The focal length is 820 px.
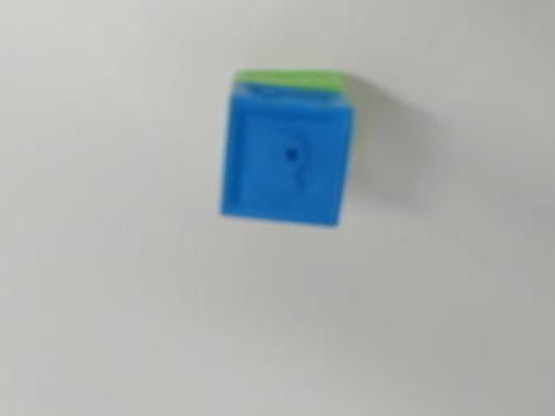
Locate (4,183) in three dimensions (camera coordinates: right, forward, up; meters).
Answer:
(-0.155, 0.474, 0.014)

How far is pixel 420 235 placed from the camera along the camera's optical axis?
475mm

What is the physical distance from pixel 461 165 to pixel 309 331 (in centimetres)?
13.2

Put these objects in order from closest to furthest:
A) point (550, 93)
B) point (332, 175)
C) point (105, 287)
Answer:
point (332, 175) → point (550, 93) → point (105, 287)

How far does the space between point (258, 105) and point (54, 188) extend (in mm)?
171

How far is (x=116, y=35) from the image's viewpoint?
1.487ft

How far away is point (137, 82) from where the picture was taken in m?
0.458

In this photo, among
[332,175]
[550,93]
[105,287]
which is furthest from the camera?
[105,287]

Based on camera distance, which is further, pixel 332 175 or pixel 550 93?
pixel 550 93

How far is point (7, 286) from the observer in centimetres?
48.8

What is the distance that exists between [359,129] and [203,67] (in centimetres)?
9.3

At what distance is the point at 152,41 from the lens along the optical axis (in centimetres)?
45.3

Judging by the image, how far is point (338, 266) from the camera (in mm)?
481

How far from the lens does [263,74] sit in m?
0.441

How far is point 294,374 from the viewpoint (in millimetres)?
498

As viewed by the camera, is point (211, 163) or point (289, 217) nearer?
point (289, 217)

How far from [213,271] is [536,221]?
0.188 m

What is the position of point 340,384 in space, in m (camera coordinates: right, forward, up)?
(0.038, 0.499, -0.107)

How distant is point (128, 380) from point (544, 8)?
319mm

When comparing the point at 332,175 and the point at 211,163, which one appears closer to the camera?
the point at 332,175

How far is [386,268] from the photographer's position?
0.480 m

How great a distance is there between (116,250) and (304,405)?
14.8 cm

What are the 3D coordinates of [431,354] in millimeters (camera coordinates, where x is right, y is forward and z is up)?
(93, 492, -88)
